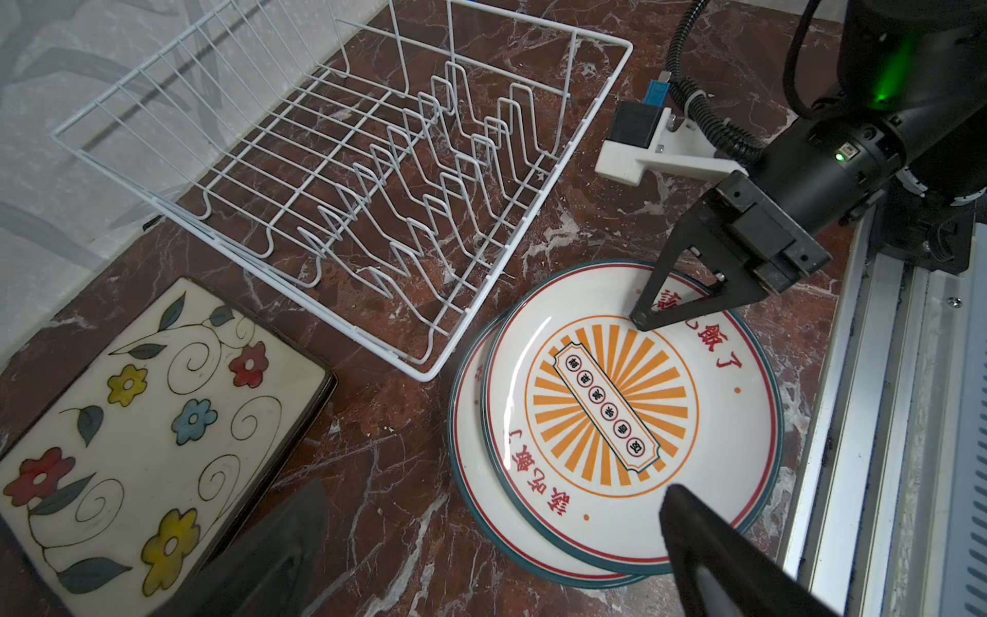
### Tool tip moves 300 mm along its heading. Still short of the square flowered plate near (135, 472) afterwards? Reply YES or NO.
NO

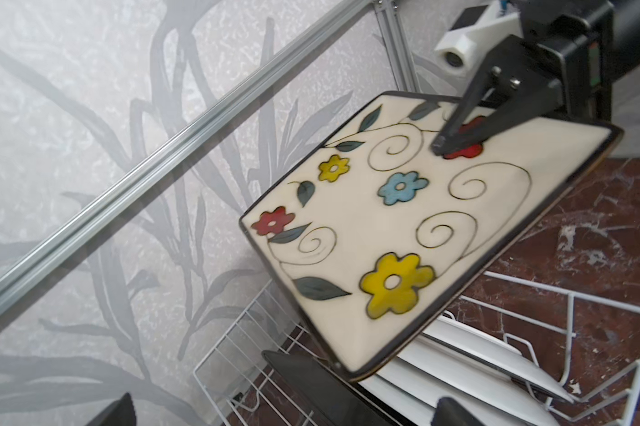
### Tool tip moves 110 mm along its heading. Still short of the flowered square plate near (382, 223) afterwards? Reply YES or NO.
YES

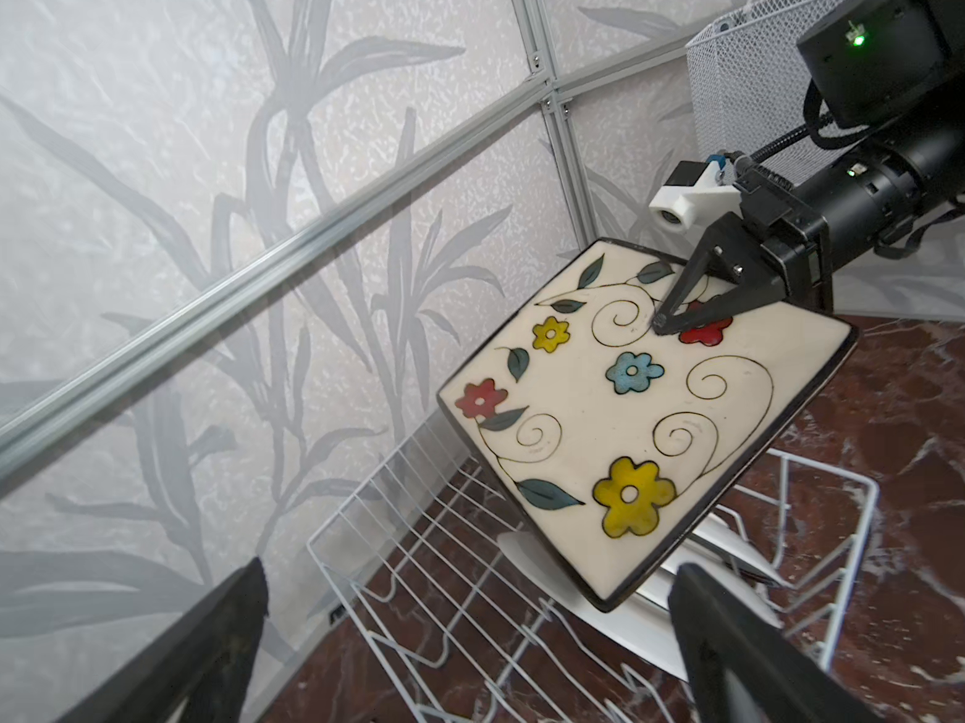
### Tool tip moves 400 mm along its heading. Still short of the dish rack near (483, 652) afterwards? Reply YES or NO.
NO

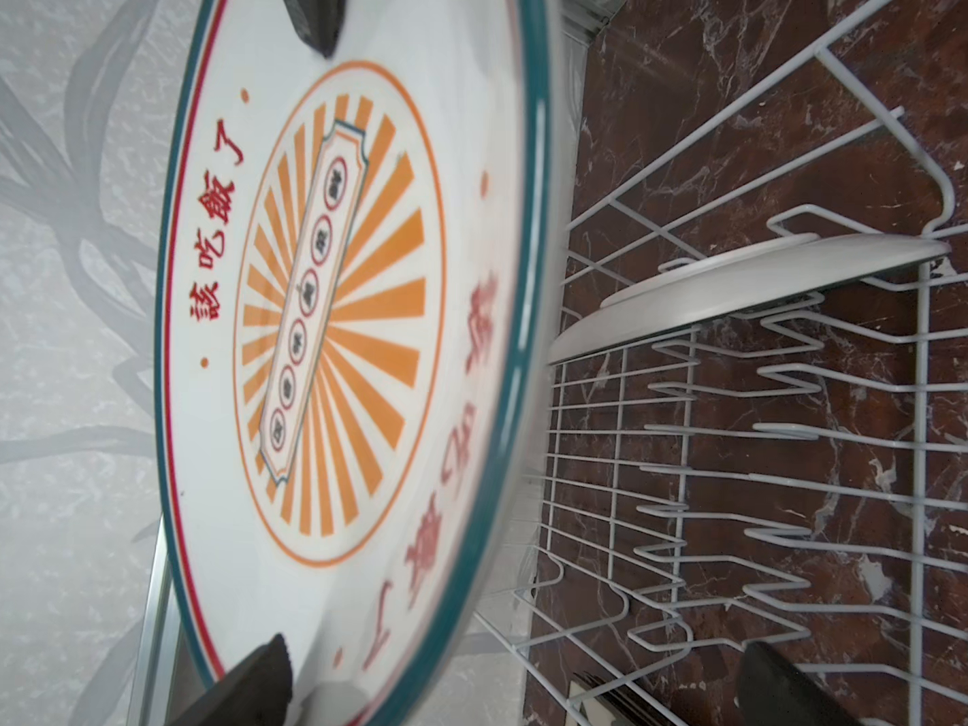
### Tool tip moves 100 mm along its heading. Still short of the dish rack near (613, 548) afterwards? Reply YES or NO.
YES

